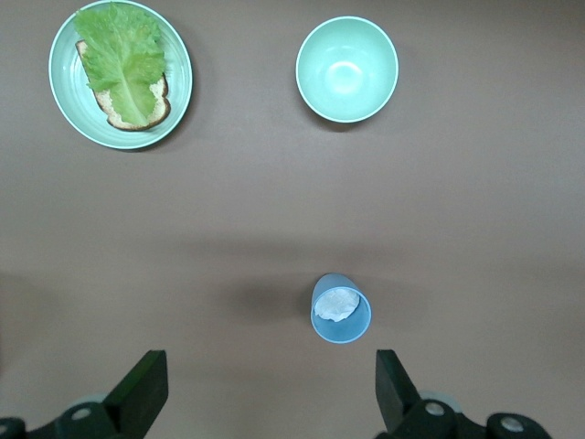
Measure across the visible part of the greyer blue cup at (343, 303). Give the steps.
Real size ≈ 8.7 cm
Edge pixels: (316, 331), (358, 289)
Apparent size = sqrt((358 - 316)^2 + (331 - 289)^2) = 59 px
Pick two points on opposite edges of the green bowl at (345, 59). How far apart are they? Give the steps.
Real size ≈ 13.4 cm
Edge pixels: (296, 69), (398, 69)
Apparent size = 398 - 296 = 102 px
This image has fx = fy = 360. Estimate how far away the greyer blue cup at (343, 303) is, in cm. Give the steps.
Depth = focal length * real size / apparent size = 360 * 8.7 / 59 = 53.1 cm
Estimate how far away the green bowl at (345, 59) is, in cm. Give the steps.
Depth = focal length * real size / apparent size = 360 * 13.4 / 102 = 47.3 cm
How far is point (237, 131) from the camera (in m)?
0.523
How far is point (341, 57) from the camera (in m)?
0.492
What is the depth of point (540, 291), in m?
0.563
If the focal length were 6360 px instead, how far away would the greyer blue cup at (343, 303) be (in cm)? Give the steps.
Depth = focal length * real size / apparent size = 6360 * 8.7 / 59 = 937.8 cm
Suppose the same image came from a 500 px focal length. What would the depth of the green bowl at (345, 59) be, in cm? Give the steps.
Depth = focal length * real size / apparent size = 500 * 13.4 / 102 = 65.7 cm
